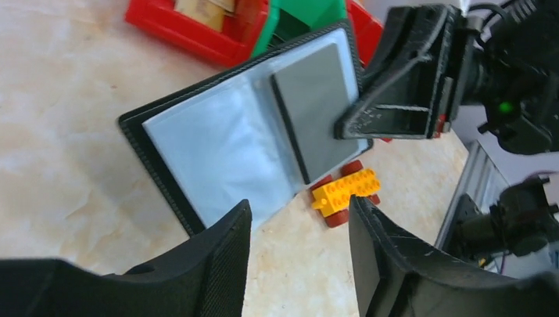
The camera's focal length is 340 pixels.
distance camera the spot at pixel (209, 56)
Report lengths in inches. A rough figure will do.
roughly 14 in

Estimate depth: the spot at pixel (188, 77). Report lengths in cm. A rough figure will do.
roughly 36 cm

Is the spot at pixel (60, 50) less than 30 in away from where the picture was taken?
yes

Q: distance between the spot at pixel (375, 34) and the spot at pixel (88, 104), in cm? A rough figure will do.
roughly 42 cm

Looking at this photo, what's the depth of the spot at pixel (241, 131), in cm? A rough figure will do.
roughly 21 cm

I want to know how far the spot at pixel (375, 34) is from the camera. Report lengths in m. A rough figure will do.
roughly 0.52 m

